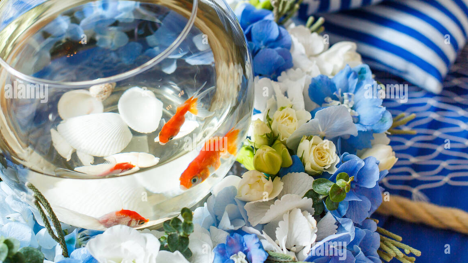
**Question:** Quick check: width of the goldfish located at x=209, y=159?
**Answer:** 2.0 cm

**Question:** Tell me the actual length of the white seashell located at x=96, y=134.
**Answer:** 6.2 cm

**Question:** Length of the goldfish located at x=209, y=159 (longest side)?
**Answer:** 6.4 cm

